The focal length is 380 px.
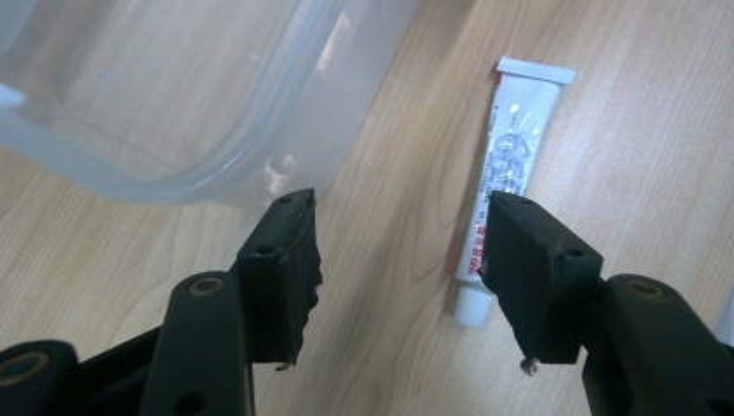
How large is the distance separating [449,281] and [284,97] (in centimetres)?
12.7

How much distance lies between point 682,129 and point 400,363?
6.78 inches

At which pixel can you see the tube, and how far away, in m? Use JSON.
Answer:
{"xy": [513, 165], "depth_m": 0.169}

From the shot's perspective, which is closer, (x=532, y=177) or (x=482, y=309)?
(x=482, y=309)

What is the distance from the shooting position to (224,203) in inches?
7.83

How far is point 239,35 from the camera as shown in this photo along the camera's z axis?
20.8 cm

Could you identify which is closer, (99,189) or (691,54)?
(691,54)

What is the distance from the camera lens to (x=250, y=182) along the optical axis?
7.81 inches

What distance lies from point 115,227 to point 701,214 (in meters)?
0.293

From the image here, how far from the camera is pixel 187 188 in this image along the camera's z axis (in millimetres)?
203

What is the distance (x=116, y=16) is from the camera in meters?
0.219

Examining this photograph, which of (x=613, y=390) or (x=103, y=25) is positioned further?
(x=103, y=25)

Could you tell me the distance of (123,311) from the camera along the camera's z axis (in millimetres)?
199

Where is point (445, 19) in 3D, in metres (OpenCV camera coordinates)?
(0.041, -0.098, 0.195)

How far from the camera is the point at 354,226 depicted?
189 mm

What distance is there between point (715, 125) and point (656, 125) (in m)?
0.025

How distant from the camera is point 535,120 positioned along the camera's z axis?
173mm

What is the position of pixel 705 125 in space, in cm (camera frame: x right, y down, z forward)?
(15.7, -3.8, 17.3)
